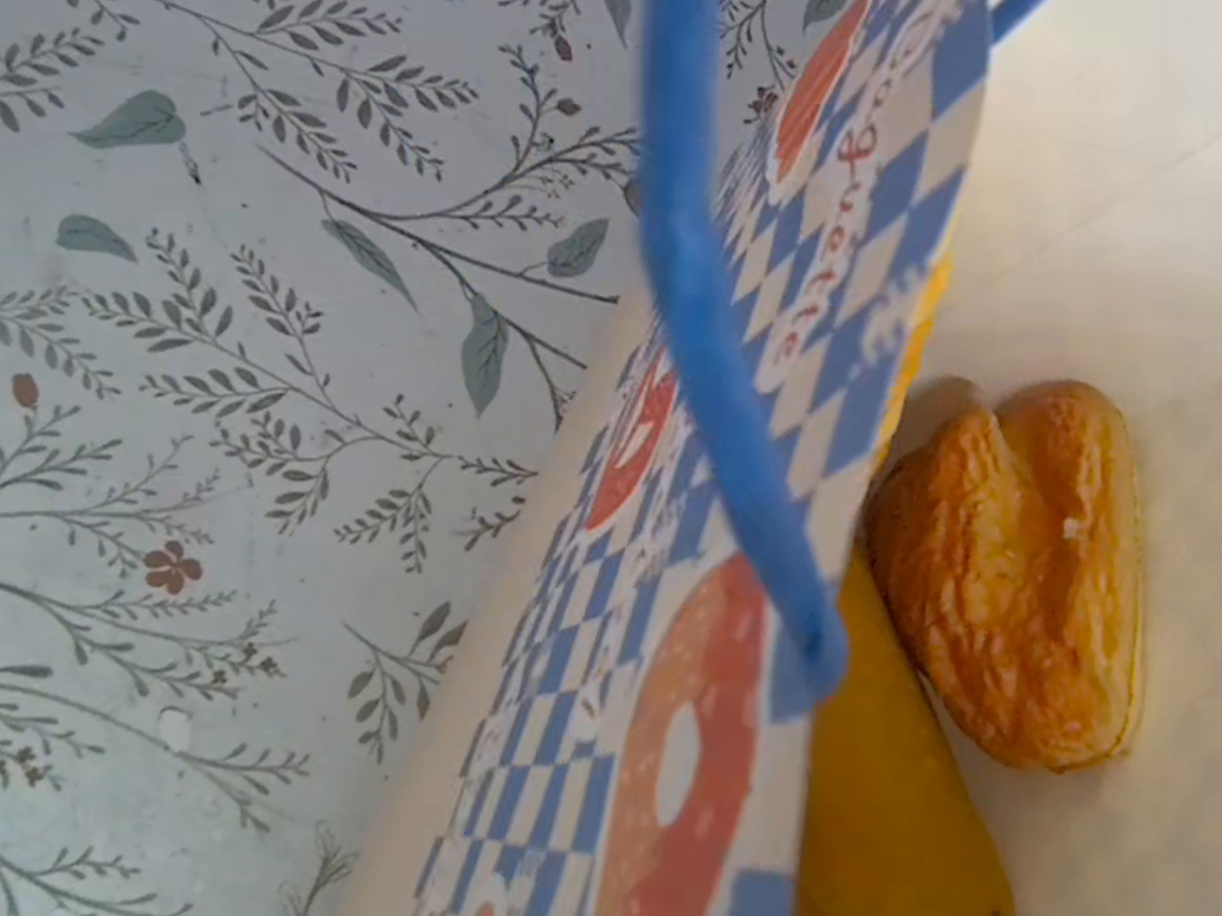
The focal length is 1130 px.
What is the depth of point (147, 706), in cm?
31.7
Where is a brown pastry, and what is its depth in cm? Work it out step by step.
Pixel: (1007, 552)
Endpoints: (883, 592), (1142, 570)
Size in pixels = sqrt((1142 - 883)**2 + (592 - 570)**2) = 260 px
Actual size ~ 7.4 cm
Distance from the camera = focal length * actual size / size in pixels = 1130 * 7.4 / 260 = 32.2 cm
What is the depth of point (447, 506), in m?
0.366
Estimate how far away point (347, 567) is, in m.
0.349
